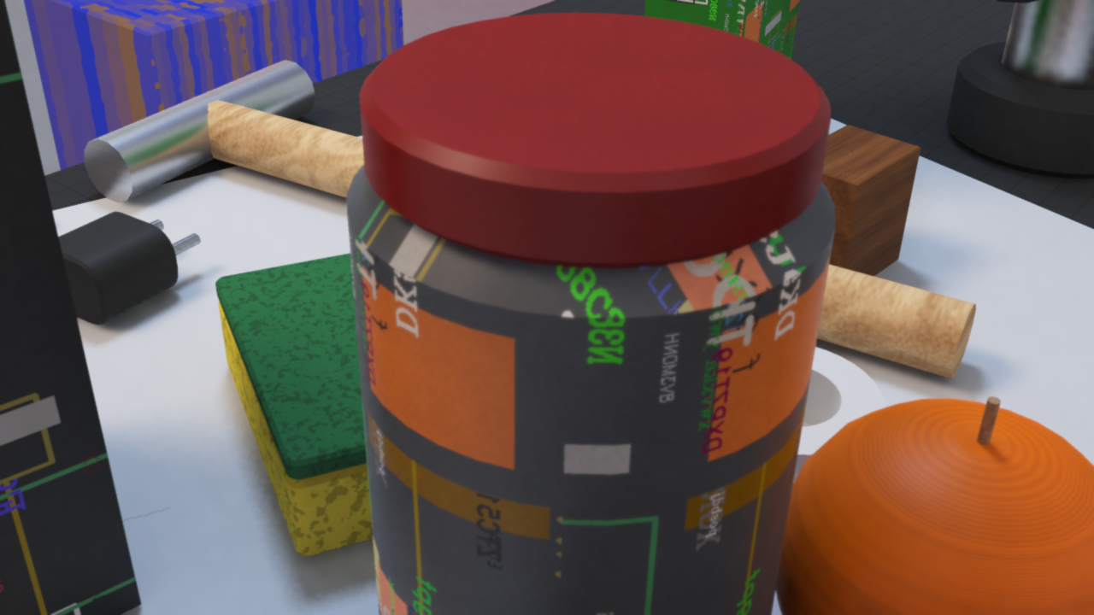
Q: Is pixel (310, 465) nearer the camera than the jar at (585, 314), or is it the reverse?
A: jar at (585, 314)
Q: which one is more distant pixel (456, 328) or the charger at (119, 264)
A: charger at (119, 264)
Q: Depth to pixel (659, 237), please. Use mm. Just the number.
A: 162
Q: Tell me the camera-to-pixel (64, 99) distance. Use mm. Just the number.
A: 1673
